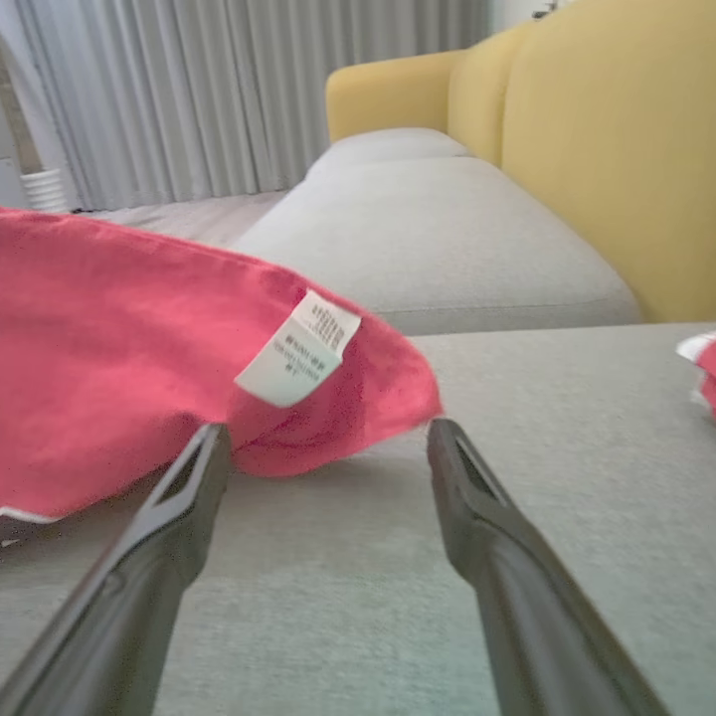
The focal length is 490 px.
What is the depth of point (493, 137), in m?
1.41
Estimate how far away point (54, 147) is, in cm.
341.4
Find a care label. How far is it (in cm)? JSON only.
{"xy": [299, 346], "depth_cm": 18.3}
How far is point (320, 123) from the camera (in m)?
3.24
